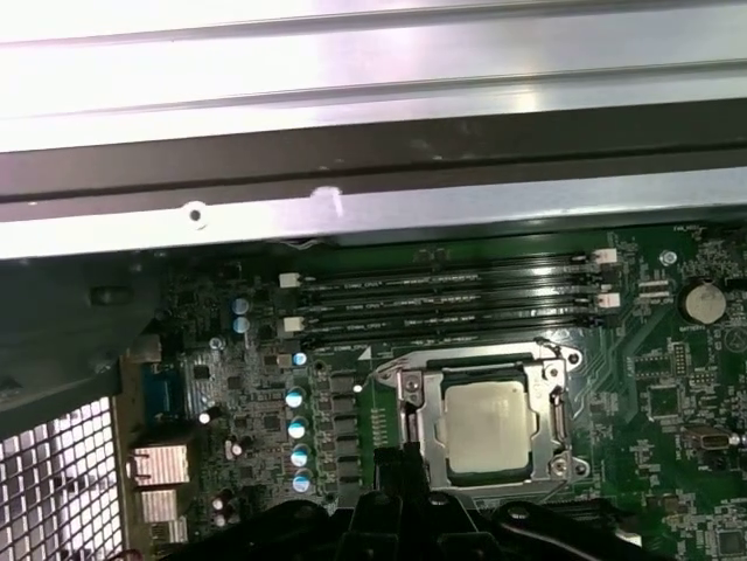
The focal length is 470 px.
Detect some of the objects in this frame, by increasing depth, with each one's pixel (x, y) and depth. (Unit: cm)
- blue-topped capacitor: [241, 325], 22.0 cm
- blue-topped capacitor: [239, 306], 22.0 cm
- blue-topped capacitor: [297, 429], 22.0 cm
- blue-topped capacitor: [300, 455], 22.1 cm
- blue-topped capacitor: [294, 397], 22.1 cm
- blue-topped capacitor: [301, 483], 22.1 cm
- metal CPU socket: [493, 421], 22.2 cm
- green motherboard: [276, 351], 22.9 cm

